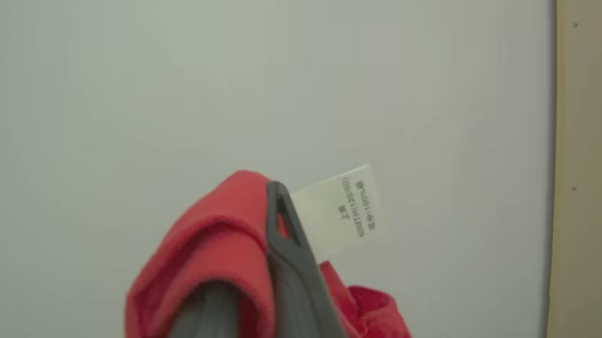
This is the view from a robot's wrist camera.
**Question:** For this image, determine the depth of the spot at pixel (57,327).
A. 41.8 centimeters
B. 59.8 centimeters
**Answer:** A

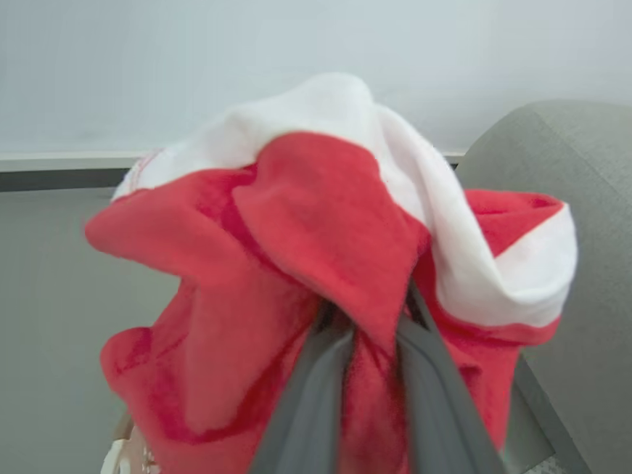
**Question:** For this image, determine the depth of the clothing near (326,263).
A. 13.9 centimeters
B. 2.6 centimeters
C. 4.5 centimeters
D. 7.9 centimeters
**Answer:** D

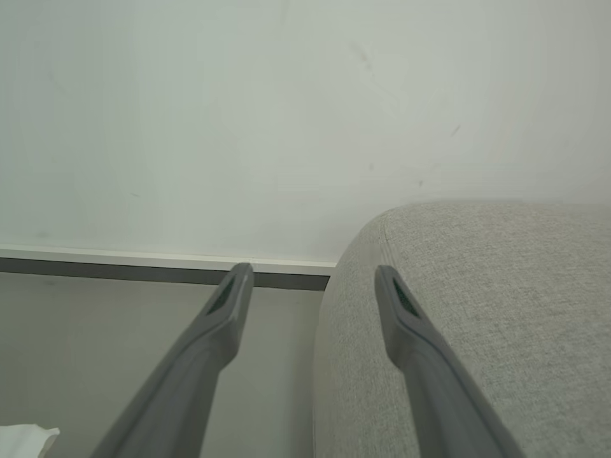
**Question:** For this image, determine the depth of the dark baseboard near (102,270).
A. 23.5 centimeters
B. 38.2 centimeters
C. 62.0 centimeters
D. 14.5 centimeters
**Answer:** C

